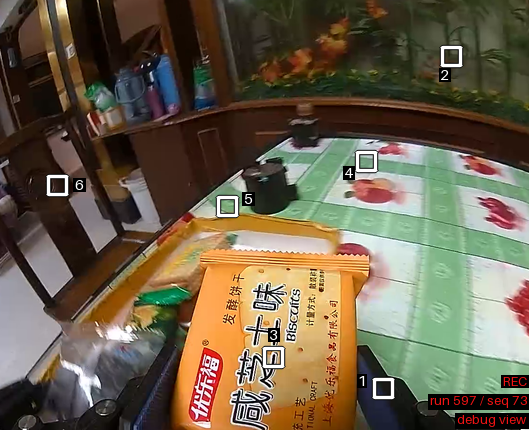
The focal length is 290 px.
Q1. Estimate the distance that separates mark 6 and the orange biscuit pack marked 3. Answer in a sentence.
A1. The distance is about 0.934 metres.

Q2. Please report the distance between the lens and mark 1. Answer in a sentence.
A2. It's 0.075 metres away.

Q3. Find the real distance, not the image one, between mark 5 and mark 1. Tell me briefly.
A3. Straight line: 0.379 metres.

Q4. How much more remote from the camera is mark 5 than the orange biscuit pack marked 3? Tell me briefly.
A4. 0.340 metres more distance.

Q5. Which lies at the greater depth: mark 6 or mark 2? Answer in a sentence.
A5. Mark 2 is further.

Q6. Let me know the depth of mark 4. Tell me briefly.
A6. 0.522 metres.

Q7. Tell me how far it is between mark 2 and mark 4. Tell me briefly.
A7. About 0.965 metres apart.

